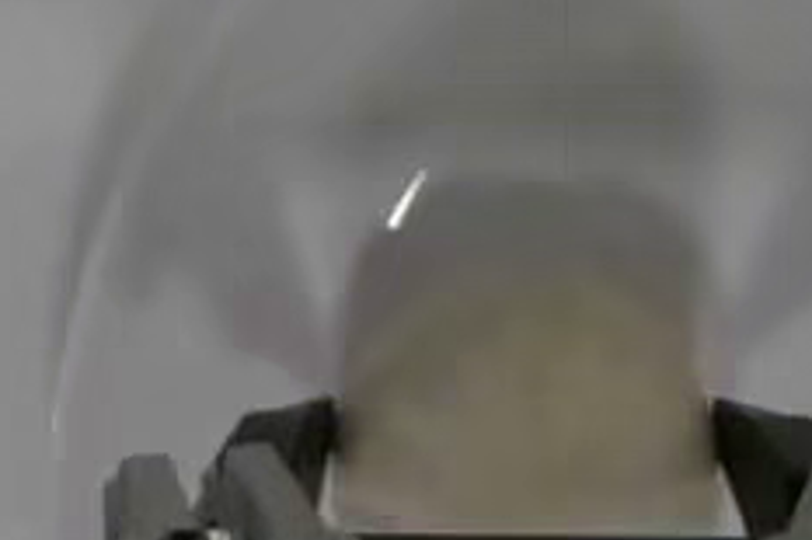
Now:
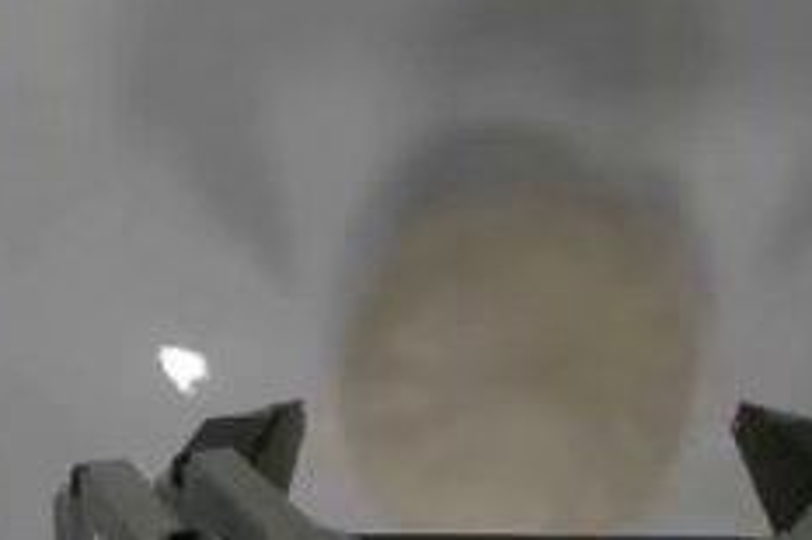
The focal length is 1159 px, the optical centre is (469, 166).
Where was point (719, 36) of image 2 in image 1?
out of view
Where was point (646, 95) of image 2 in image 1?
out of view
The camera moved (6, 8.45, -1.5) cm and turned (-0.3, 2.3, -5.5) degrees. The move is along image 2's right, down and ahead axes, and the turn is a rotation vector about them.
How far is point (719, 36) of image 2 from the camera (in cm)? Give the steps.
In image 1: out of view, so can't triangulate
Depth by eye ≈ 27.6 cm
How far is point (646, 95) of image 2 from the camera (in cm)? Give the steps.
In image 1: out of view, so can't triangulate
Depth by eye ≈ 27.6 cm
